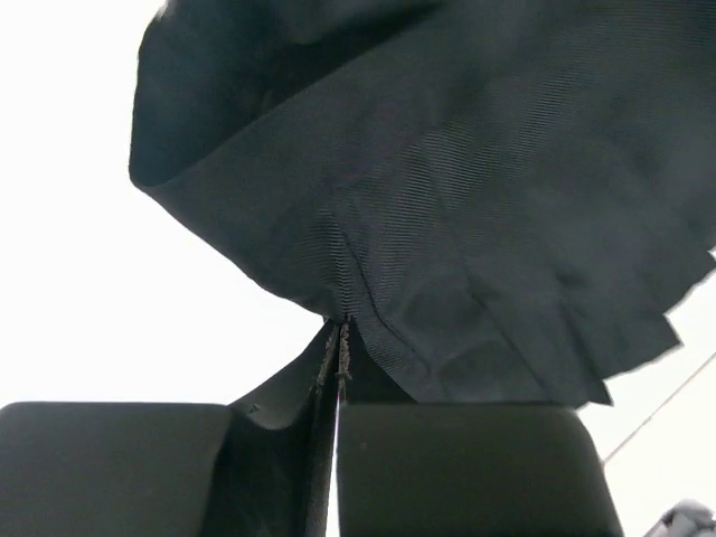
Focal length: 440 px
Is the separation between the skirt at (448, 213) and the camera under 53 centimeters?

Yep

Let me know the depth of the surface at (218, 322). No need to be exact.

22 centimeters

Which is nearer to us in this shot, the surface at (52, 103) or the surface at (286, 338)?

The surface at (52, 103)

